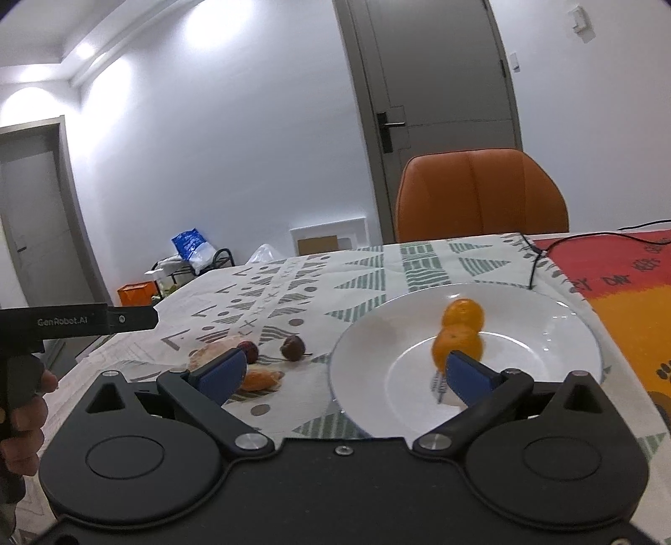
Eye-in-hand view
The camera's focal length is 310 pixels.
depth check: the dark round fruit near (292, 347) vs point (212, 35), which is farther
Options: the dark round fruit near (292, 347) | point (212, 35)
point (212, 35)
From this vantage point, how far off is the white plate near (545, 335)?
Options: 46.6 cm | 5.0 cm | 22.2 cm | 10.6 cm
22.2 cm
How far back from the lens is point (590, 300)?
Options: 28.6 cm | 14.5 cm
28.6 cm
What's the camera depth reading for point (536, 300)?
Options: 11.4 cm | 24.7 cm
24.7 cm
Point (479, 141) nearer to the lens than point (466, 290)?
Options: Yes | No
No
